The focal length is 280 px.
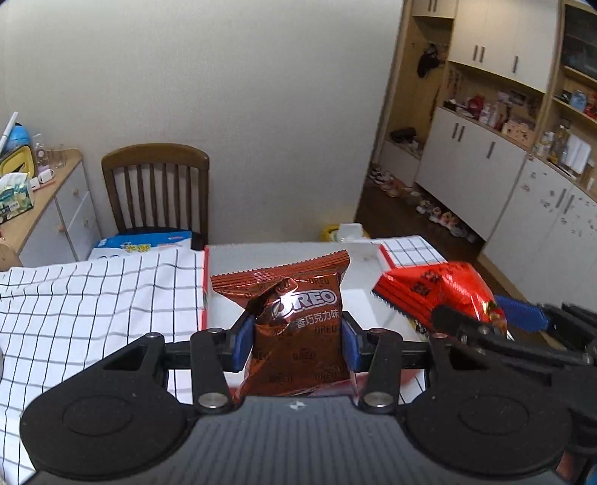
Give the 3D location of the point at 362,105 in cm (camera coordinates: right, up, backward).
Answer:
(27.3, 59.0, -109.0)

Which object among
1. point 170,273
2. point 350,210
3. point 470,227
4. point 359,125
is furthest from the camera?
point 470,227

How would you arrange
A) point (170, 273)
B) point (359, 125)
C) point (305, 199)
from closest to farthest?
point (170, 273)
point (359, 125)
point (305, 199)

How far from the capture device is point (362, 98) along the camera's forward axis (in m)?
1.069

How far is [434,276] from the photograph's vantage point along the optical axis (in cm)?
16.2

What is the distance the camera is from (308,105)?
40.35 inches

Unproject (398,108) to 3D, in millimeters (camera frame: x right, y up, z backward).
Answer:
(1063, 1422, -2628)

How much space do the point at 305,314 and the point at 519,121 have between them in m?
2.402

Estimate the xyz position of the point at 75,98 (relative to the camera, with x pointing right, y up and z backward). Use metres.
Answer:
(-0.791, 0.520, -0.667)

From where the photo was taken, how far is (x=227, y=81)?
0.867 m

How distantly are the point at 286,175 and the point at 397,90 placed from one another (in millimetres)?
2131

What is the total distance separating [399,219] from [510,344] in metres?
2.282

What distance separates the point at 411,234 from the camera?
2.075m

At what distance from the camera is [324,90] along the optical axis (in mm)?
1002

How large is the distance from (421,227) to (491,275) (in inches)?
28.22

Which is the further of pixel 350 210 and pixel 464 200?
pixel 464 200

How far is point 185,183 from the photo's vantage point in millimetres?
994

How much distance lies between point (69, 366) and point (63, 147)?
0.908 m

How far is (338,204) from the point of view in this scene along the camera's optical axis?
1389 millimetres

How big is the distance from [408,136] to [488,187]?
117.0 centimetres

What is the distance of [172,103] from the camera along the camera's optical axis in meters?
0.845

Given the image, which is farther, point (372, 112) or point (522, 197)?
point (522, 197)

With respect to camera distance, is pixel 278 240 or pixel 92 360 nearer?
pixel 92 360
